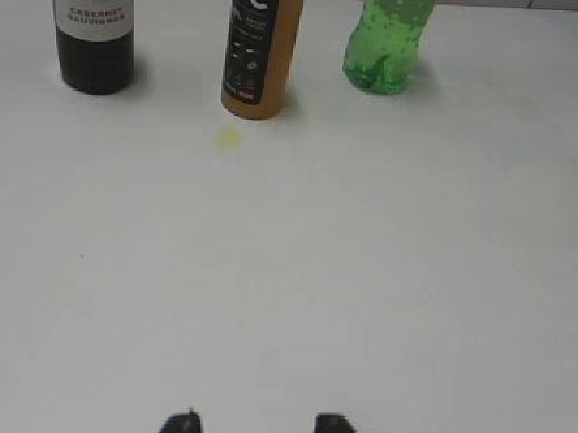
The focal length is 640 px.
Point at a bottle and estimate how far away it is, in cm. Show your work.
Location: (94, 29)
Opposite edges: (57, 47), (131, 46)
Size in the image = √((131 - 57)² + (47 - 46)²) = 74 px
Physical size ≈ 5.7 cm
Distance from the camera = focal length · physical size / size in the image = 640 · 5.7 / 74 = 49.3 cm
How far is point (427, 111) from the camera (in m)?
0.558
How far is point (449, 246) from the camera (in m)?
0.461
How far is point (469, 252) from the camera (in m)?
0.459
